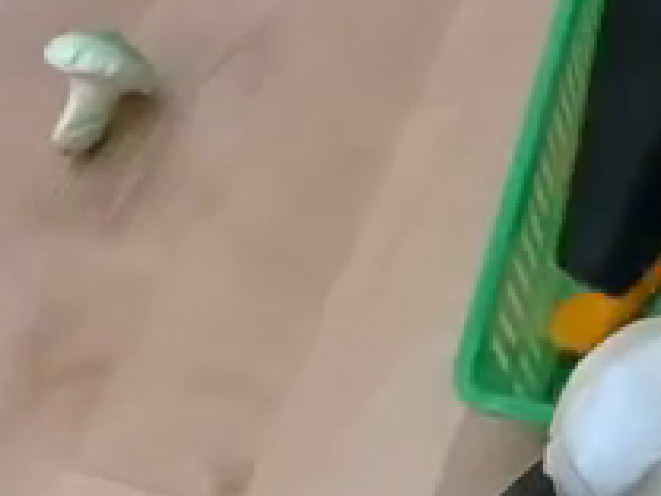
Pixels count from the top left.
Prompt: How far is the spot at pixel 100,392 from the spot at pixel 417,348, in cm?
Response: 8.4 centimeters

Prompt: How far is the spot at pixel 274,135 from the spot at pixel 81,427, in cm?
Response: 10.0 centimeters

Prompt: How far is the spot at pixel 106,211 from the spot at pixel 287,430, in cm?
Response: 8.9 centimeters

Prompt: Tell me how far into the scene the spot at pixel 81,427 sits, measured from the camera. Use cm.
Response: 29.2 centimeters

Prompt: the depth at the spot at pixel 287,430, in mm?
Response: 280 millimeters

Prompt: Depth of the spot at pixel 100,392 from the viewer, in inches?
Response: 11.7 inches

